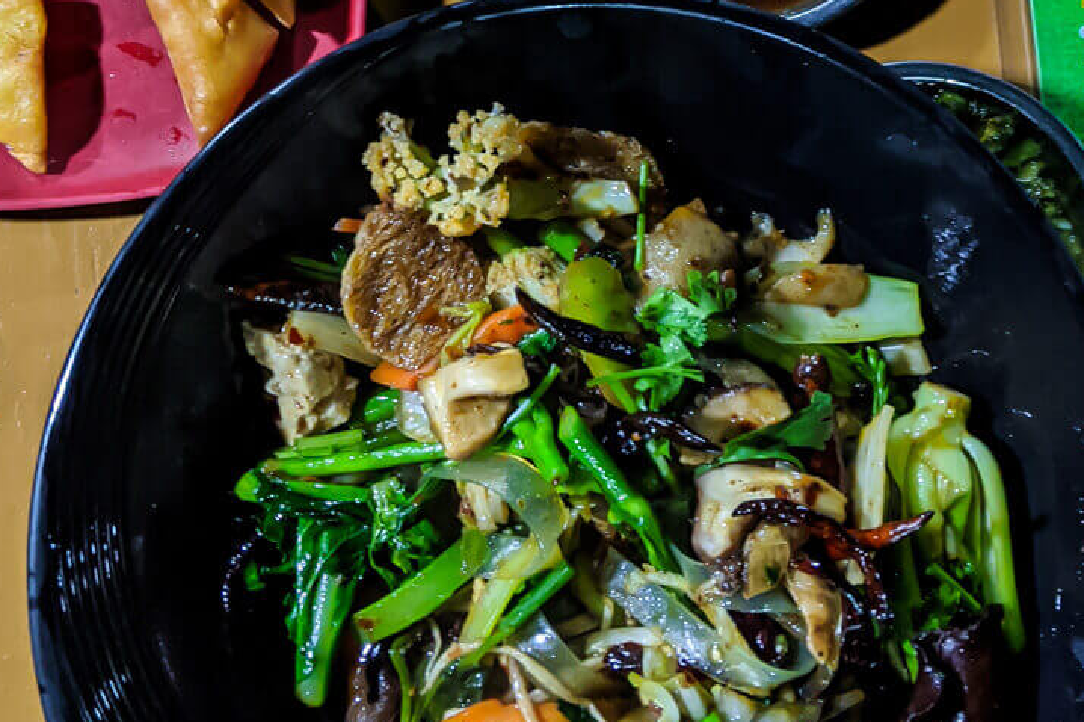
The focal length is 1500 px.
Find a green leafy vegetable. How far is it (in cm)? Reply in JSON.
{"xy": [953, 511], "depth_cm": 35.4}
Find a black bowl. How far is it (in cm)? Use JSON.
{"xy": [1065, 157], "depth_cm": 39.1}
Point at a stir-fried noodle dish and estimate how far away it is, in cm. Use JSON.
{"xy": [613, 517], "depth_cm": 35.1}
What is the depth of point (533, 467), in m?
0.345
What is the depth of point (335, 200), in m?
0.365
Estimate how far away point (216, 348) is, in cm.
35.8
